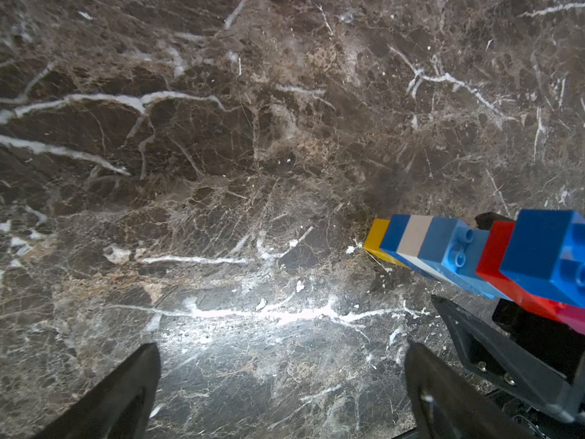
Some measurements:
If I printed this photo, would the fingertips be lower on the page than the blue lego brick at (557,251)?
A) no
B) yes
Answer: B
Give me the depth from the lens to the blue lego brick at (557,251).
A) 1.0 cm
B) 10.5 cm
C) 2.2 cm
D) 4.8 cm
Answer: B
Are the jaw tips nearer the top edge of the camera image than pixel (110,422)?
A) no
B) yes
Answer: B
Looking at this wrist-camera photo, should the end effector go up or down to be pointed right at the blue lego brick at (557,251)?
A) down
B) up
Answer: B
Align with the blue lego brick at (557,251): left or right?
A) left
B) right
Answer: B
